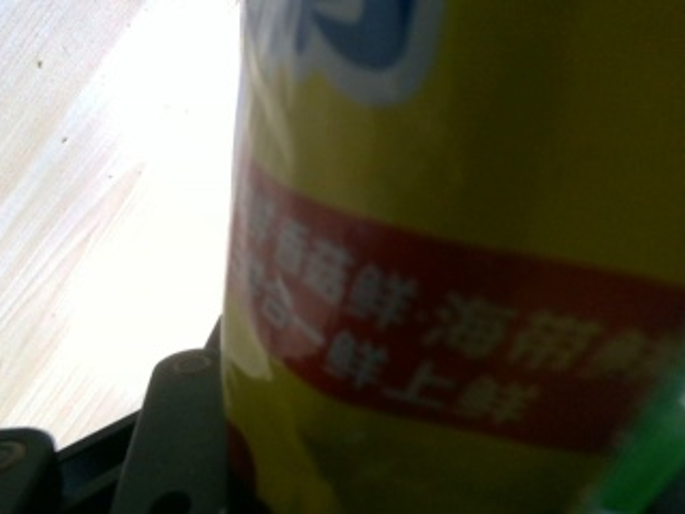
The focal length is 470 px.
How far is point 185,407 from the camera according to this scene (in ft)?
0.23

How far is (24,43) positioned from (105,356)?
220 mm

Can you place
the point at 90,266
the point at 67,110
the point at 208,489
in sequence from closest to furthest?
the point at 208,489 < the point at 67,110 < the point at 90,266

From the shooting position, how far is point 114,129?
0.738 ft

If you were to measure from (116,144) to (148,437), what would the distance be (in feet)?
0.67

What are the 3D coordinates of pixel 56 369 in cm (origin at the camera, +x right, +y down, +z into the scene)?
(-18.3, 7.2, 29.3)

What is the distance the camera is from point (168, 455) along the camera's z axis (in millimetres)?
62

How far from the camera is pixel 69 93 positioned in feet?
0.65

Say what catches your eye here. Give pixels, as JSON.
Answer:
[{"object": "bag", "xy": [523, 258]}]

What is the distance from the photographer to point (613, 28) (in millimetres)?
40

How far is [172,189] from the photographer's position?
0.28 metres

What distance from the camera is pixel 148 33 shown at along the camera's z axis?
21.4cm

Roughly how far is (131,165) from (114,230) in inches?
1.61

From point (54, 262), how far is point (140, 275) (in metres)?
0.06

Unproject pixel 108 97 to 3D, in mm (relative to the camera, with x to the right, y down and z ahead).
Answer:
(-110, -75, 214)

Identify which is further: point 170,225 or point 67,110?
point 170,225

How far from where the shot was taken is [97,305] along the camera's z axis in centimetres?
28.7

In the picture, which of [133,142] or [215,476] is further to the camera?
[133,142]
